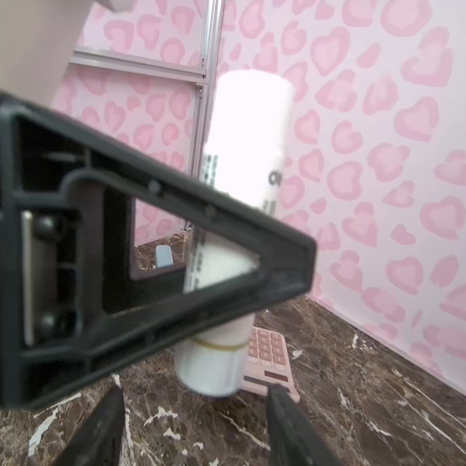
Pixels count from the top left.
Does reaching the white tube at (243, 160) with the camera take a longer move than reaching the pink calculator at (267, 369)?
Answer:
No
Viewed upside down, would the white tube at (243, 160) look lower in the photo than the pink calculator at (267, 369)?
Answer:
Yes
